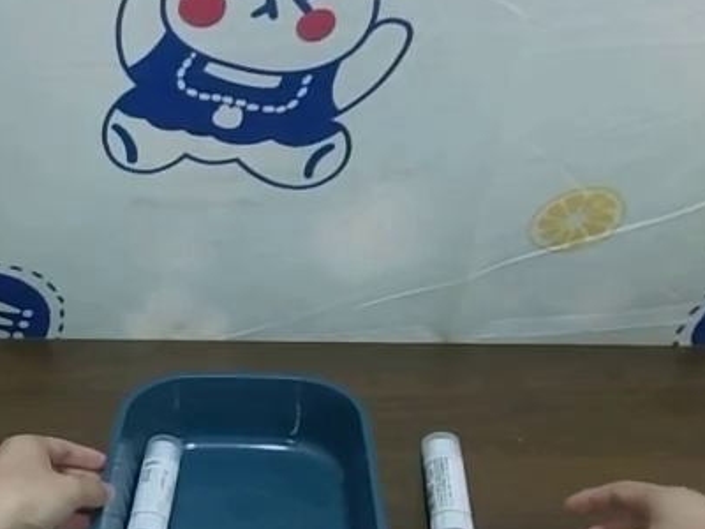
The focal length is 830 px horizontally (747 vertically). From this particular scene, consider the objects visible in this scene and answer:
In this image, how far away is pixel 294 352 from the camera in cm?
76.8

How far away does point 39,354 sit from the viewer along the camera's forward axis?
0.715 m

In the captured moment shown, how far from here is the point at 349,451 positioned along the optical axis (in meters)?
0.557

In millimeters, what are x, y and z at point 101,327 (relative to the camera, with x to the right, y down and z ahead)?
(-219, 59, 712)

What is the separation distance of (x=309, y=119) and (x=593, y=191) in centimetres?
21.1

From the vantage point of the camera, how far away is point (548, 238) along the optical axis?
26.93 inches

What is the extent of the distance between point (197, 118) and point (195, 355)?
271mm

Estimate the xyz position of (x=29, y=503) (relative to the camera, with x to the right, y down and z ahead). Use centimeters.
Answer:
(-15.4, 12.7, 37.0)

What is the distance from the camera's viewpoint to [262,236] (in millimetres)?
663

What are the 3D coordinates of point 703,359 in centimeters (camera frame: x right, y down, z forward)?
(28.4, 9.2, 77.1)

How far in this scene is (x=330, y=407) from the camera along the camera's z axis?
0.558 meters

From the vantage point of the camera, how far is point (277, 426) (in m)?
0.558

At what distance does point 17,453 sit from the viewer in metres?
0.399

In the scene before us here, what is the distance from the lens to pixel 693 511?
40.7 cm
